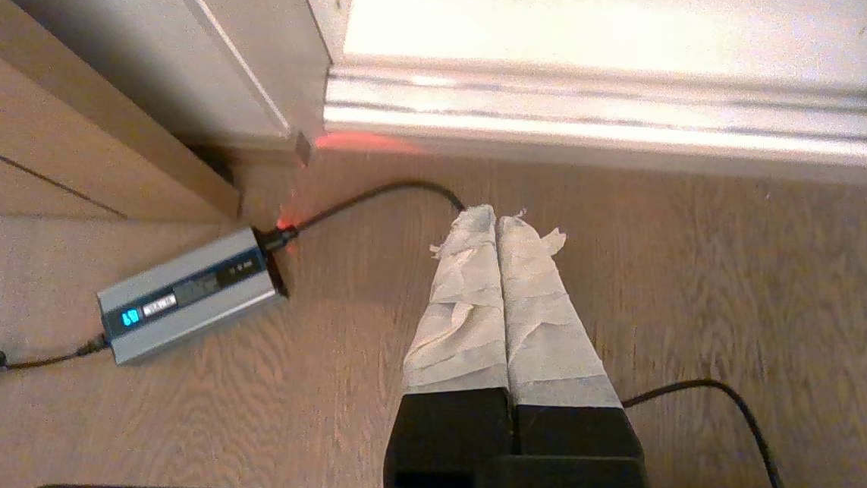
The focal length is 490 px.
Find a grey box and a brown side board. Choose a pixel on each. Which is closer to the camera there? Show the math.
Grey box: pixel (186, 293), depth ≈ 63.5 cm
Brown side board: pixel (72, 142), depth ≈ 46.0 cm
Comparison: 46.0 < 63.5
Closer to the camera: brown side board
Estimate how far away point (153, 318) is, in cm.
62.8
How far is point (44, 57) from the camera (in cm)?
36.7
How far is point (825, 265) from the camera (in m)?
0.679
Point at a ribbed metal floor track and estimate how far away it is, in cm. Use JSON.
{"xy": [601, 111], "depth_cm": 66.7}
